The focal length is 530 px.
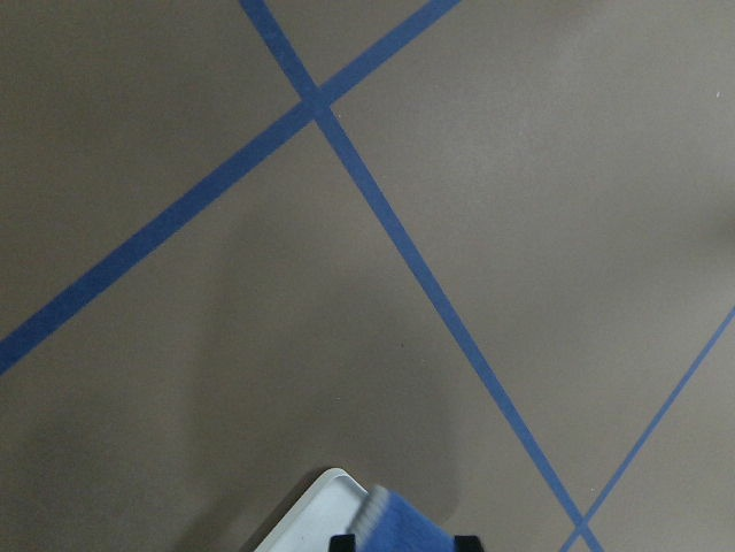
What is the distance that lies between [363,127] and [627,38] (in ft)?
0.718

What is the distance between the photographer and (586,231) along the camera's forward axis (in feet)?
1.243

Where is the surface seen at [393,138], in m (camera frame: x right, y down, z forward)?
(0.013, -0.074, 0.282)

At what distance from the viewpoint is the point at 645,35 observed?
372 millimetres

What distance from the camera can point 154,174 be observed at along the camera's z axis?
0.224 m

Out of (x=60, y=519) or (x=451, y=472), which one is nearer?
(x=60, y=519)

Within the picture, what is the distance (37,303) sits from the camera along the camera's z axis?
0.690ft

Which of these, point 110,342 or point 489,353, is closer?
point 110,342

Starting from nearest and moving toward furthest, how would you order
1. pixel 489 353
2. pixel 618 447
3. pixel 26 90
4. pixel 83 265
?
pixel 26 90 → pixel 83 265 → pixel 489 353 → pixel 618 447

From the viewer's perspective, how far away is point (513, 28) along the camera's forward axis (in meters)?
0.310

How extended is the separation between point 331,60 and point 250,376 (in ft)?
0.519

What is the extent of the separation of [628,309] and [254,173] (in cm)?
32.3

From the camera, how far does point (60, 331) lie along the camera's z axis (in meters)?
0.216

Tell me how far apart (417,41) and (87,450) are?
25.0 cm

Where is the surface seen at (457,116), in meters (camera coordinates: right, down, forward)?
(0.050, -0.091, 0.300)

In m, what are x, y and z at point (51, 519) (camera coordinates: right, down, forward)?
(-0.136, 0.103, 0.228)

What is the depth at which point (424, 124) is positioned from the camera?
29.0 cm

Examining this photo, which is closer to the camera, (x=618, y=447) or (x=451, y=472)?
(x=451, y=472)

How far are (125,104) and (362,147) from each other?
11.1 centimetres

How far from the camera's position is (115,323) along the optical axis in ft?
0.744

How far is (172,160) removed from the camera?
0.227 meters

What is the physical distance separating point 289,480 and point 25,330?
0.490ft

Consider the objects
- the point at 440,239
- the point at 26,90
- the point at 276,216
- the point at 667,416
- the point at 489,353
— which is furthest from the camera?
the point at 667,416
